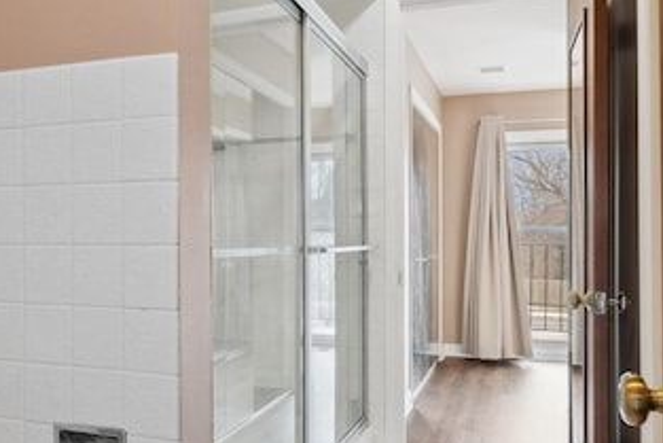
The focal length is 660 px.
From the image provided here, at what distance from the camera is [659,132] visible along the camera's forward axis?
1.67m

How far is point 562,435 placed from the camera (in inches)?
147

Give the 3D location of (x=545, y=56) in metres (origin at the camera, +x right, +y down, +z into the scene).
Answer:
(1.55, -1.19, 5.07)

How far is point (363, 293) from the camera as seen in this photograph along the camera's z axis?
2.82 metres

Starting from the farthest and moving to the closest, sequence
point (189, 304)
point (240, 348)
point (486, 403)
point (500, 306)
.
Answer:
1. point (500, 306)
2. point (486, 403)
3. point (240, 348)
4. point (189, 304)

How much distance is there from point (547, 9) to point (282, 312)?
279 cm

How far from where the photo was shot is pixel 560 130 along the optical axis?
6155mm

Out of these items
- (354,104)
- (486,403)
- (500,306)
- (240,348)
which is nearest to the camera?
(240,348)

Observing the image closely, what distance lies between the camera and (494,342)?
593cm

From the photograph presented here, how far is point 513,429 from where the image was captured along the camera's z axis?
388 centimetres

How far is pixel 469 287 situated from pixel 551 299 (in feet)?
3.93

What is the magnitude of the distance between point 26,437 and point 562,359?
5598mm

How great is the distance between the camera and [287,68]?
2120 millimetres

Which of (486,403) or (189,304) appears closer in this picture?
(189,304)

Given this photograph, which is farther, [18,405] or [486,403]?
[486,403]

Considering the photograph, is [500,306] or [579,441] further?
[500,306]

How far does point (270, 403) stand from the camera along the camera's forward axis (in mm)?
2032

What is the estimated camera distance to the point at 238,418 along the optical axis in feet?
6.15

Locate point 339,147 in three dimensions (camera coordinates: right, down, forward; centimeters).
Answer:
(3, -28, 265)

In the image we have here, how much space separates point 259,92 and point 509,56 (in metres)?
3.50

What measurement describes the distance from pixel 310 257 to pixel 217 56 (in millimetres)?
738

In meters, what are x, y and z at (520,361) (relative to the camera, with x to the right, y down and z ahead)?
(1.68, 1.27, 5.96)

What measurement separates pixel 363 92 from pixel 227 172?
116cm
